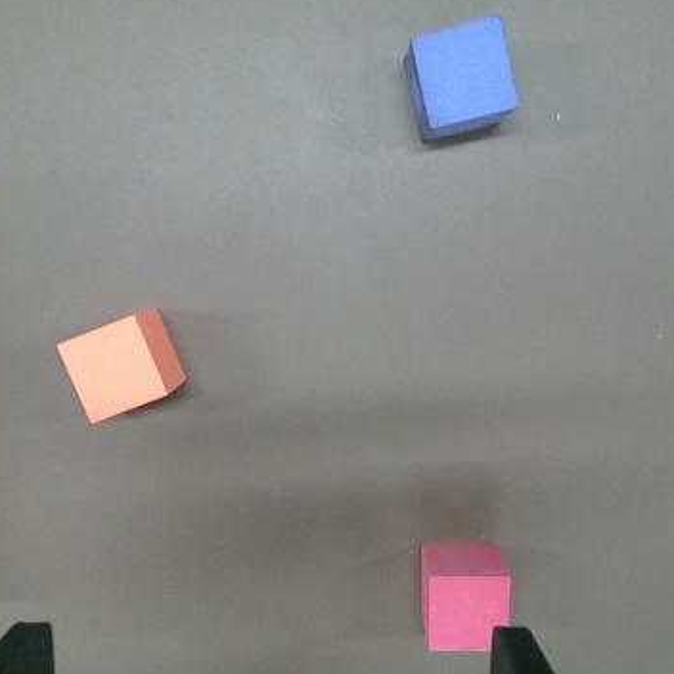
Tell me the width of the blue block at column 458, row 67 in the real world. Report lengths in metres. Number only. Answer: 0.064
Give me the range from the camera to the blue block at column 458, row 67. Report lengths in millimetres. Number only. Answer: 472
